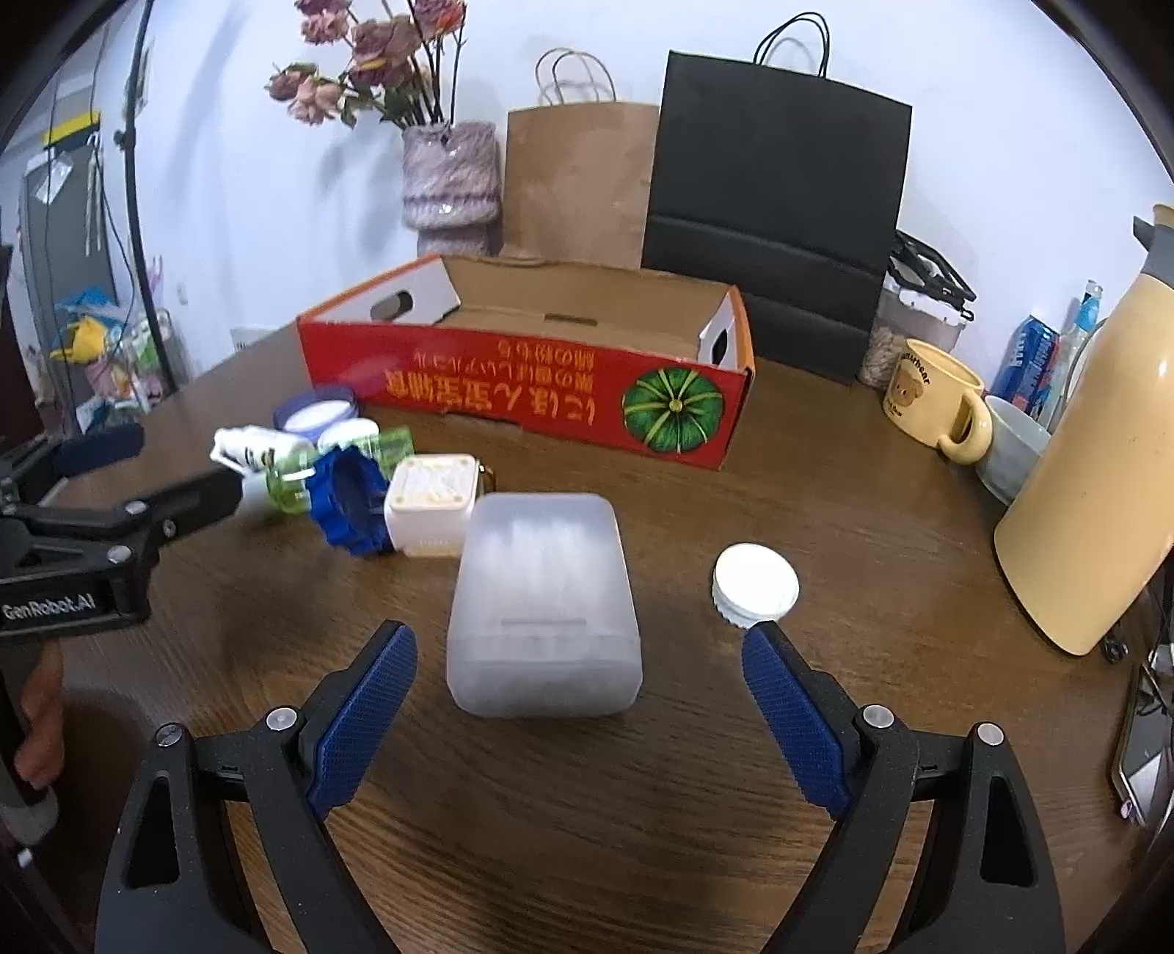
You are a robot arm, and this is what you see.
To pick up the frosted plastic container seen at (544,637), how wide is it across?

2.5 inches

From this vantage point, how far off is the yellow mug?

12.0 inches

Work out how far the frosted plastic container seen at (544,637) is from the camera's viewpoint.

5.3 inches

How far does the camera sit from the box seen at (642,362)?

9.3 inches

